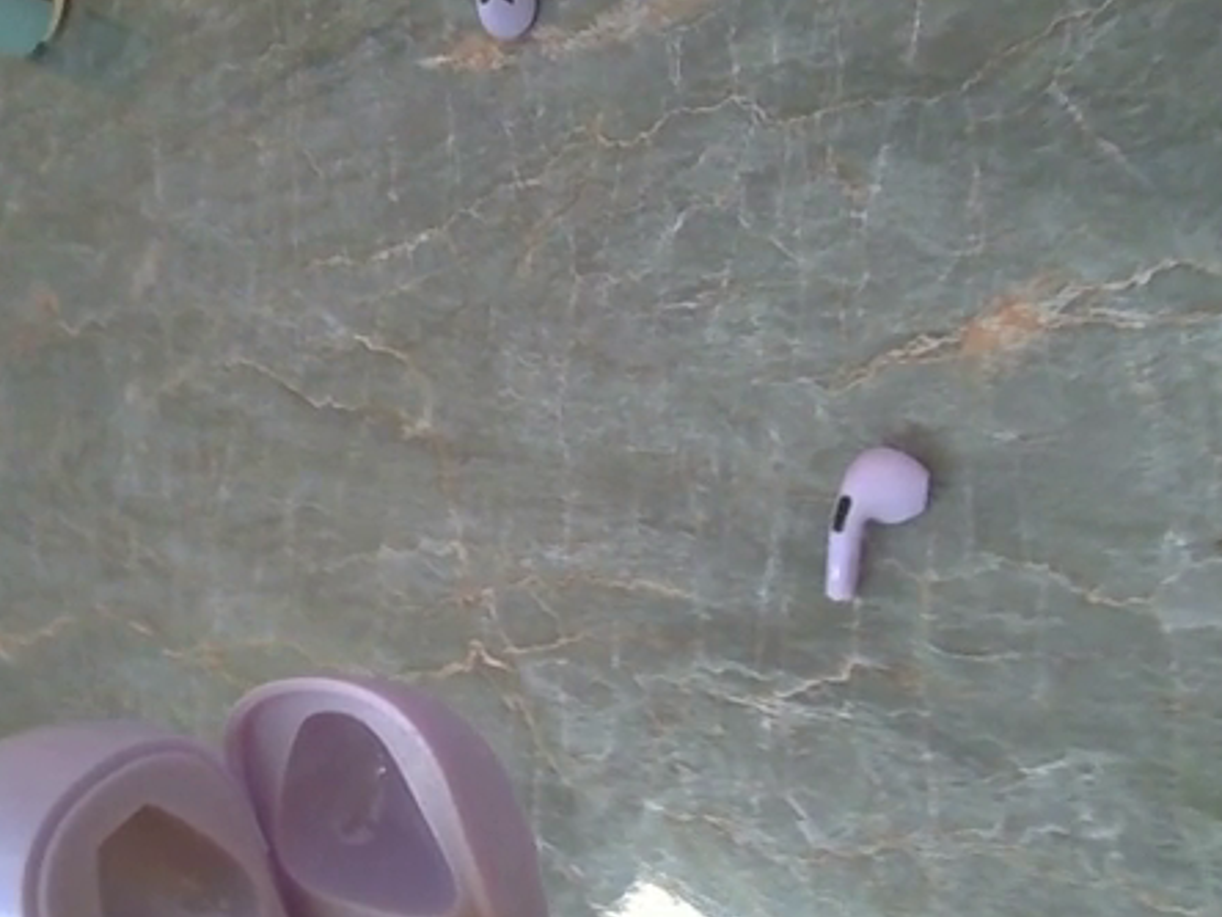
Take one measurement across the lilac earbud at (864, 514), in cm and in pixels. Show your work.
True size ≈ 2.6 cm
Opposite edges: (828, 560), (911, 457)
Size in pixels = √((911 - 828)² + (560 - 457)²) = 132 px
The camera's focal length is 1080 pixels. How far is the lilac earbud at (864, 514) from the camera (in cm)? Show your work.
Distance from the camera = focal length × true size / size in pixels = 1080 × 2.6 / 132 = 21.3 cm
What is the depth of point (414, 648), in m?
0.309
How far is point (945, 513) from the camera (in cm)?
21.5
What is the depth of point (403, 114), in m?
0.309
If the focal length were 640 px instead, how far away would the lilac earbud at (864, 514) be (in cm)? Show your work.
Distance from the camera = focal length × true size / size in pixels = 640 × 2.6 / 132 = 12.6 cm
